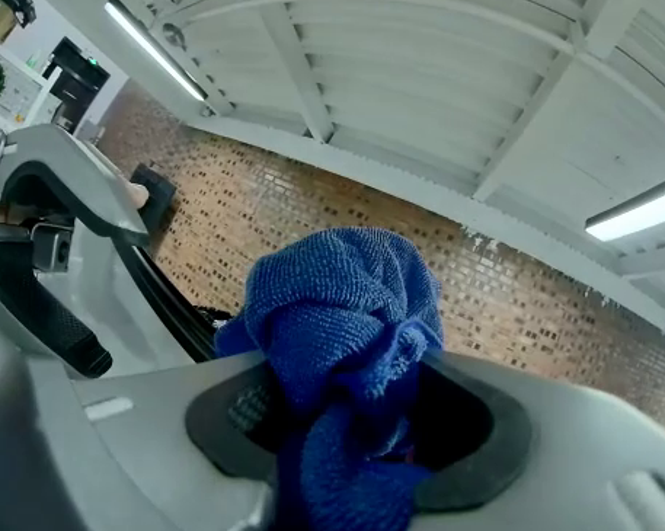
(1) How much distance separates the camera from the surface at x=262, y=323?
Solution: About 84 mm.
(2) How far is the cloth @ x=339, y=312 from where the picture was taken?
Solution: About 77 mm.
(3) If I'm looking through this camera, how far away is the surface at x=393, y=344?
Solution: About 77 mm.
